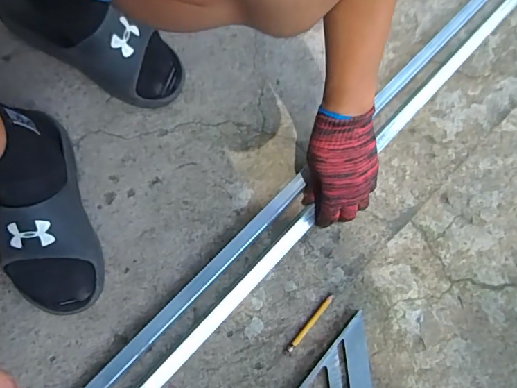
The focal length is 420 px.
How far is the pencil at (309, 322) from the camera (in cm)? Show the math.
Opposite edges: (332, 295), (287, 352)
Real size parallel to the image plane ≈ 9.6 cm
Size in the image = √((332 − 287)² + (352 − 295)²) = 73 px
Distance from the camera = focal length × real size / size in the image = 420 × 9.6 / 73 = 55.2 cm
